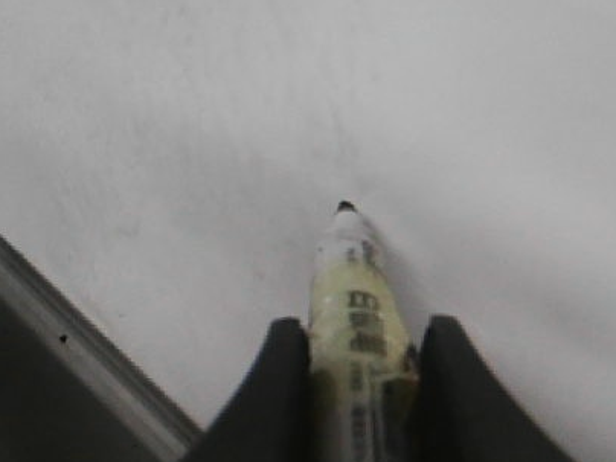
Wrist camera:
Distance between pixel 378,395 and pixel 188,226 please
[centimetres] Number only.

15.5

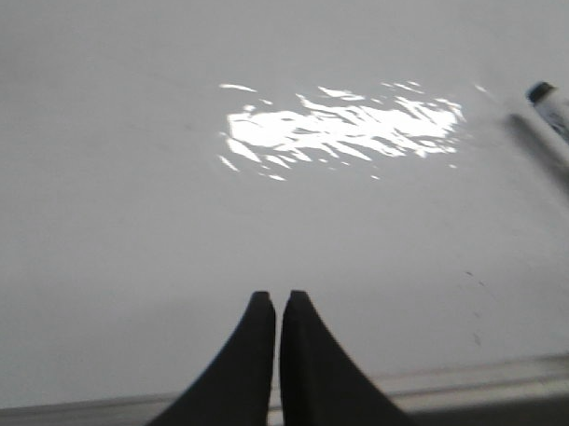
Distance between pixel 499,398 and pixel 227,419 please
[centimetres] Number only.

18.9

